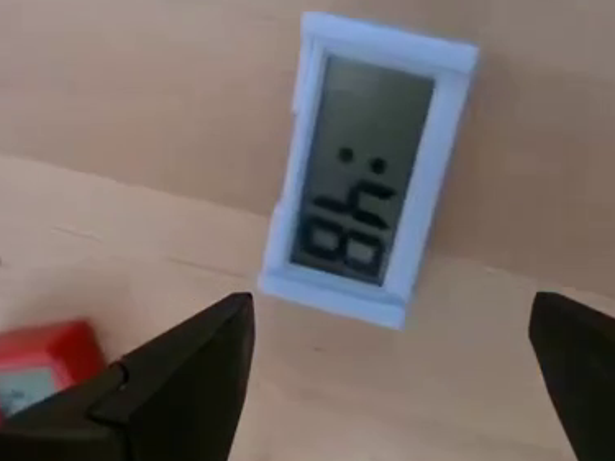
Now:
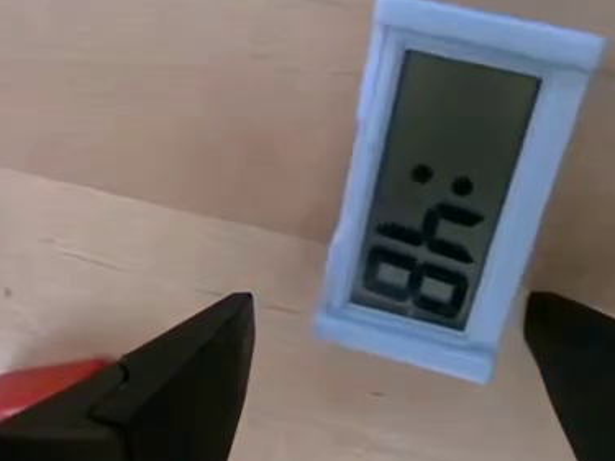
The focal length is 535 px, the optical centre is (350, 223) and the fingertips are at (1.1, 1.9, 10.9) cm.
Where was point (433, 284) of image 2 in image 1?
[357, 247]
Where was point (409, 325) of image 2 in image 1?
[339, 282]
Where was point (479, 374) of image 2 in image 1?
[395, 321]
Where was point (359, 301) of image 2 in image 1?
[299, 262]
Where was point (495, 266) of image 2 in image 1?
[404, 231]
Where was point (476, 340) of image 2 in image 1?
[391, 292]
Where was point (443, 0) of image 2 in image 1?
[353, 17]
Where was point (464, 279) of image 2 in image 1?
[381, 243]
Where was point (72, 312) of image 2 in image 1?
[57, 279]
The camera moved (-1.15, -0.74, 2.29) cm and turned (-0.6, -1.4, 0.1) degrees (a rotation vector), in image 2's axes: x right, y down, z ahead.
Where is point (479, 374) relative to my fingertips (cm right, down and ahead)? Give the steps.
Same point in image 1: (395, 321)
Lens distortion: small
With the camera's turn undone = (395, 321) rotated by (0.6, 1.4, -0.1) degrees = (408, 315)
Parallax in x = 408 - 479 = -71 px
Pixels from centre = 408 - 350 = 58 px
Depth = (focal length * move right - pixels from centre * move ahead) / parallax = (535 * (-1.15) - 58 * 2.29) / (-71) = (-615.25 - 132.82) / (-71) = -748.07 / (-71) = 10.5 cm
Right of the camera = (x - centre x) * depth / focal length = (479 - 350) * 10.5 / 535 = 2.5 cm
Down from the camera = (y - centre y) * depth / focal length = (374 - 223) * 10.5 / 535 = 3.0 cm
Offset = (right, down, depth) - fingertips = (2.5, 3.0, 10.5) - (1.1, 1.9, 10.9) = (1.4, 1.1, -0.4) cm
Between the fingers? yes
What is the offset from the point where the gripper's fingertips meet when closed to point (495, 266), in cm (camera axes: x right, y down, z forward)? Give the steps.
Same point in image 1: (404, 231)
Lens distortion: small
With the camera's turn undone = (404, 231) rotated by (0.6, 1.4, -0.1) degrees = (417, 225)
Parallax in x = 417 - 495 = -78 px
Pixels from centre = 417 - 350 = 67 px
Depth = (focal length * move right - pixels from centre * move ahead) / parallax = (535 * (-1.15) - 67 * 2.29) / (-78) = (-615.25 - 153.43) / (-78) = -768.68 / (-78) = 9.9 cm
Right of the camera = (x - centre x) * depth / focal length = (495 - 350) * 9.9 / 535 = 2.7 cm
Down from the camera = (y - centre y) * depth / focal length = (266 - 223) * 9.9 / 535 = 0.8 cm
Offset = (right, down, depth) - fingertips = (2.7, 0.8, 9.9) - (1.1, 1.9, 10.9) = (1.6, -1.1, -1.0) cm
Between the fingers? maybe
